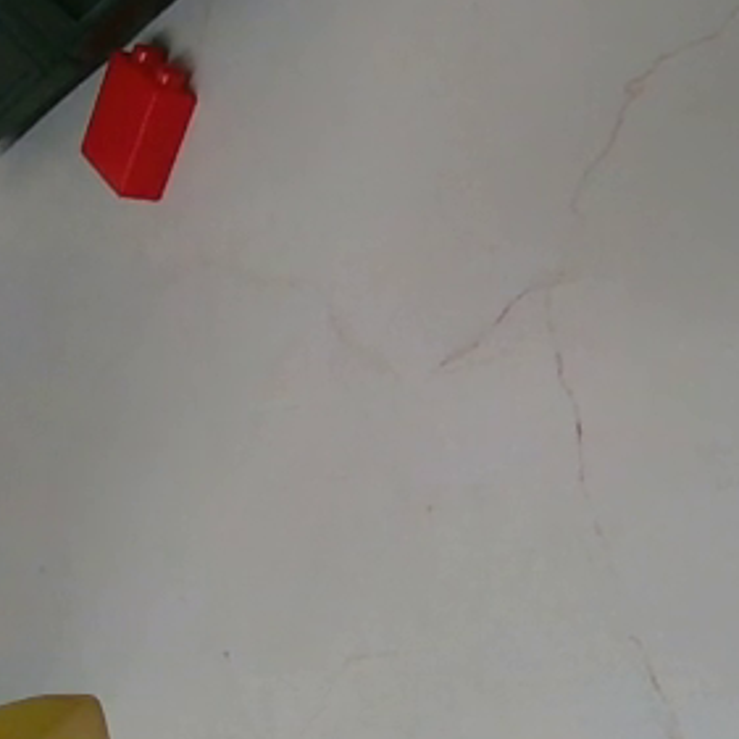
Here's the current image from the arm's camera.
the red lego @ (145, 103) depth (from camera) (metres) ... 0.32
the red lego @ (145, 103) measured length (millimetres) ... 48
